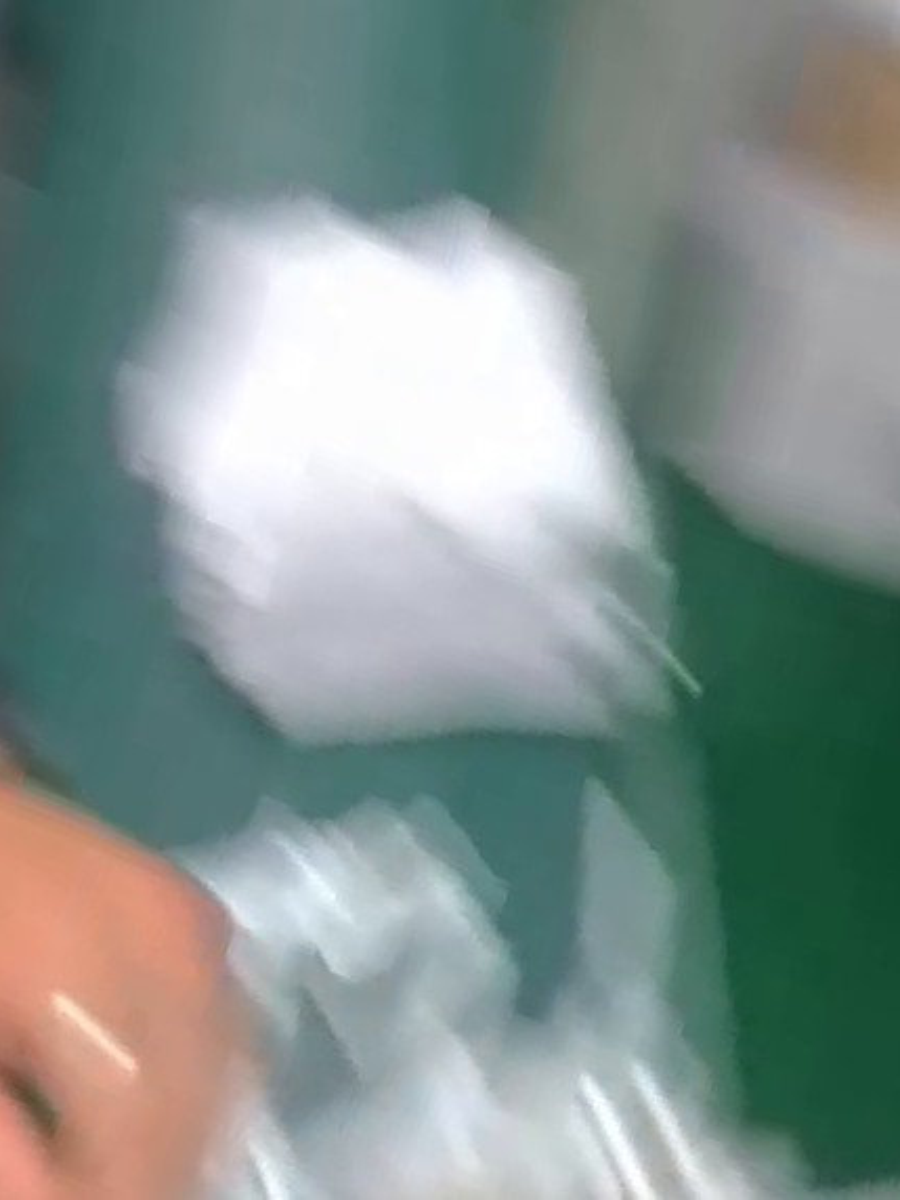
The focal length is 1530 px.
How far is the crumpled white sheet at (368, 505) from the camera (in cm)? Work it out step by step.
Endpoints: (126, 467), (638, 467)
Physical span: about 25.9 cm
Apparent span = 638 - 126 = 512 px
Distance from the camera = focal length * physical span / apparent span = 1530 * 25.9 / 512 = 77.4 cm
